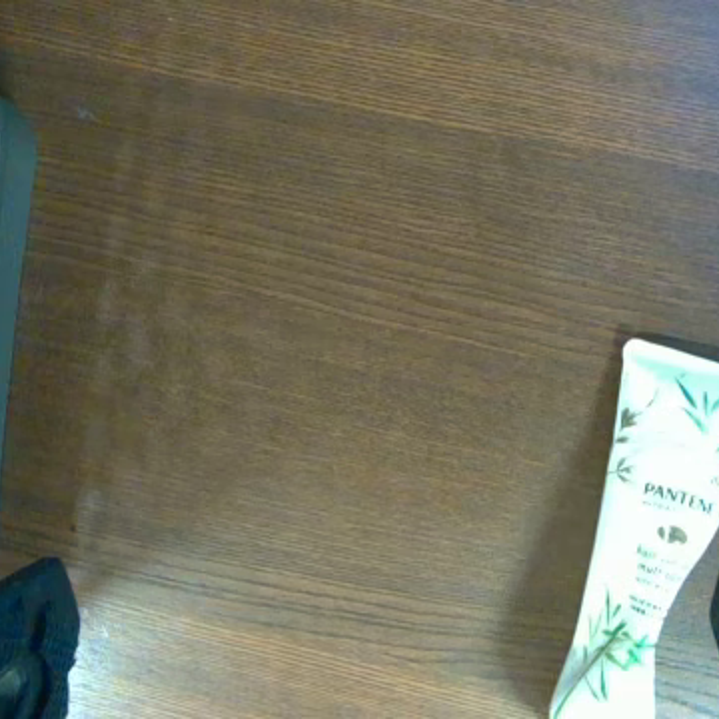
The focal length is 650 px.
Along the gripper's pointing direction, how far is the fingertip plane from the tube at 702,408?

185 mm

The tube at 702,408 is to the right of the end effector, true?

Yes

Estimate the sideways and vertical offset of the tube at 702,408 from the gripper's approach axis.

Right 138 mm, then down 77 mm

